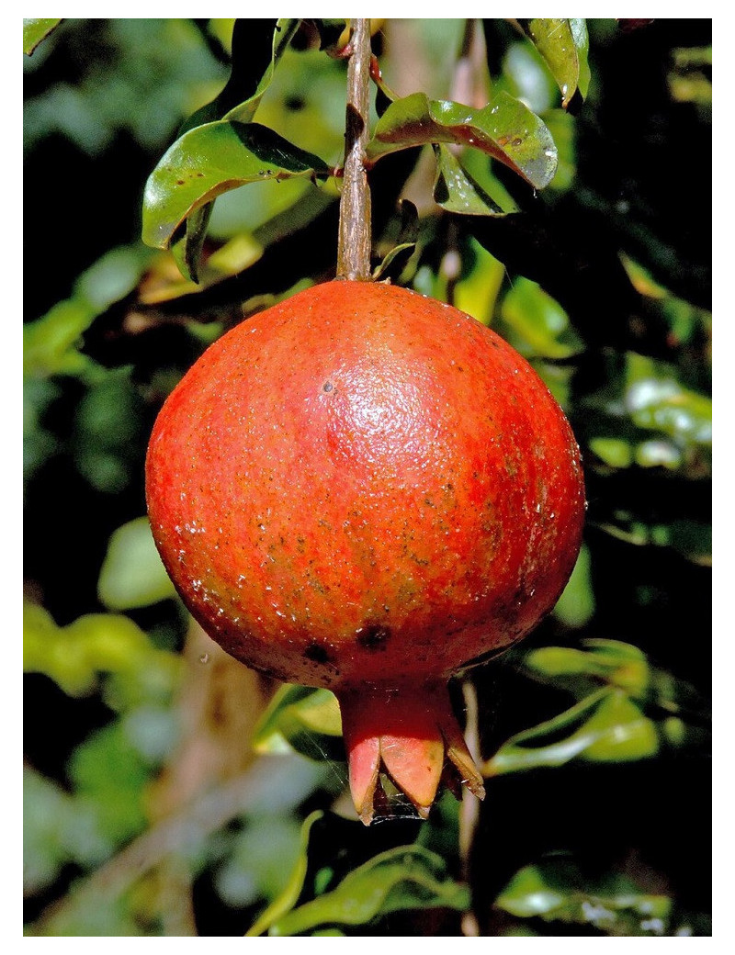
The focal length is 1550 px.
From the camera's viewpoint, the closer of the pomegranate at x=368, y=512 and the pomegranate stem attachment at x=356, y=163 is the pomegranate.
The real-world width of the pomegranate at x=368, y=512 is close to 0.079 meters.
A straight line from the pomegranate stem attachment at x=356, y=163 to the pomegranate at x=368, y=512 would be 0.084 meters long.
